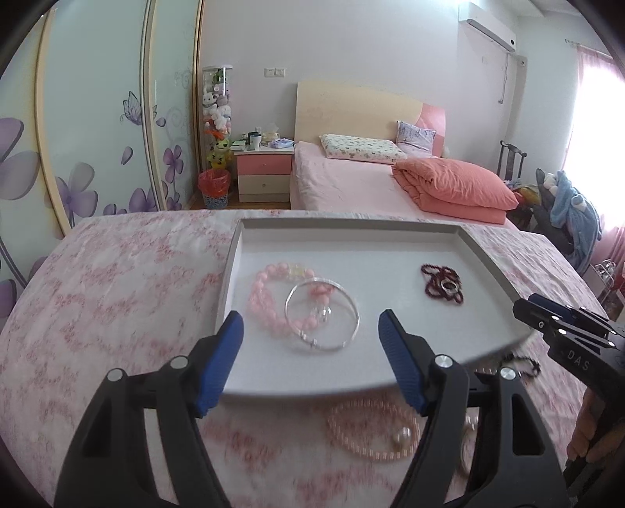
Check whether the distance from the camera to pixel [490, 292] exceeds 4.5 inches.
Yes
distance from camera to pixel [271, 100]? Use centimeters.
172.9 centimeters
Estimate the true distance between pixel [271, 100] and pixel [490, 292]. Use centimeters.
210.1 centimeters
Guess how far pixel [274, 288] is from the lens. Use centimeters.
23.4 centimeters
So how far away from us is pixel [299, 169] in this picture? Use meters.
1.513 meters
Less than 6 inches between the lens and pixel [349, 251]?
No
